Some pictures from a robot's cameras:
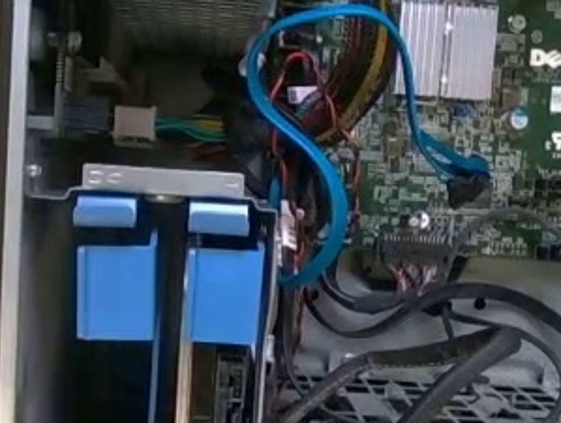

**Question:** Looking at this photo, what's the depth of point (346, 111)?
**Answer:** 29 cm

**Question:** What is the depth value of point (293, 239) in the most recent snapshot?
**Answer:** 29 cm

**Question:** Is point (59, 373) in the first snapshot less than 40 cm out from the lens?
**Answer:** yes

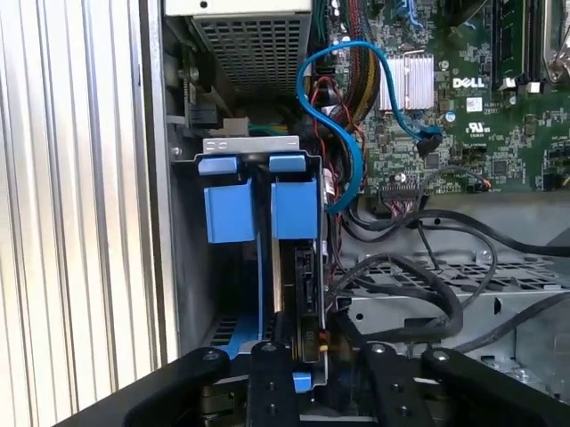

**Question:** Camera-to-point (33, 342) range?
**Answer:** 32 cm

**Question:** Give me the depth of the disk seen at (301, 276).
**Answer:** 17 cm

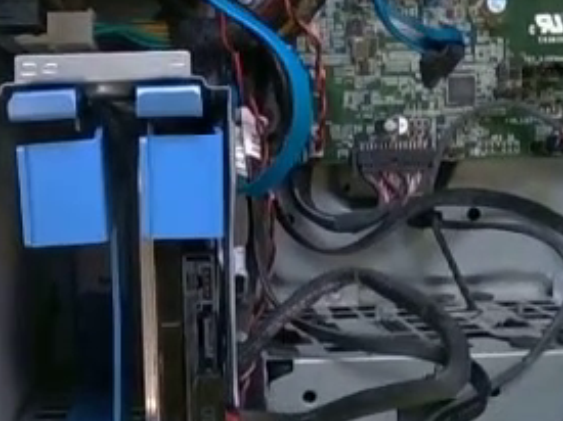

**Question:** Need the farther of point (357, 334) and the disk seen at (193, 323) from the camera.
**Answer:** point (357, 334)

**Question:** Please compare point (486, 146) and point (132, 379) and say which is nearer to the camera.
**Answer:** point (132, 379)

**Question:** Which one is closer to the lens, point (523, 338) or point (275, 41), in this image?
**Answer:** point (275, 41)

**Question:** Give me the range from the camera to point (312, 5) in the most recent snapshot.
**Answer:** 29 cm

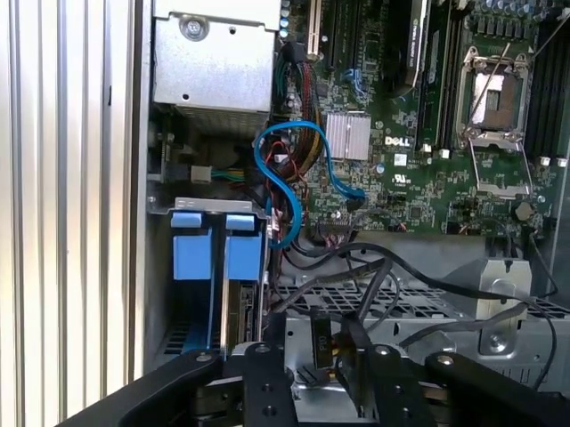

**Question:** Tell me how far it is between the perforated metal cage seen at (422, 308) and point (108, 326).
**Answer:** 31 cm

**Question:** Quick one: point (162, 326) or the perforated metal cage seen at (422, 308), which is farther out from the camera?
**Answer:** the perforated metal cage seen at (422, 308)

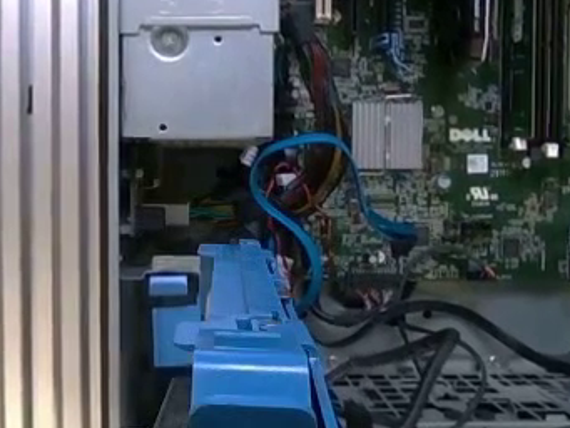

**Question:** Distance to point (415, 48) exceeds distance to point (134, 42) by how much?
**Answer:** 17 cm

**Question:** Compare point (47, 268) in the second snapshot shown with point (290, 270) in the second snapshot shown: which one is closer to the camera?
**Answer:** point (290, 270) in the second snapshot shown

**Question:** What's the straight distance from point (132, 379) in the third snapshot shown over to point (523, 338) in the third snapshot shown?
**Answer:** 14 cm

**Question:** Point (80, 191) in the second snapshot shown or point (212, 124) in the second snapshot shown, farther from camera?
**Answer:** point (80, 191) in the second snapshot shown

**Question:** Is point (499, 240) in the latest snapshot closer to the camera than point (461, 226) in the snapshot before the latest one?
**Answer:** no

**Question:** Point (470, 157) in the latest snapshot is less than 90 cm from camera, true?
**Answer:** yes

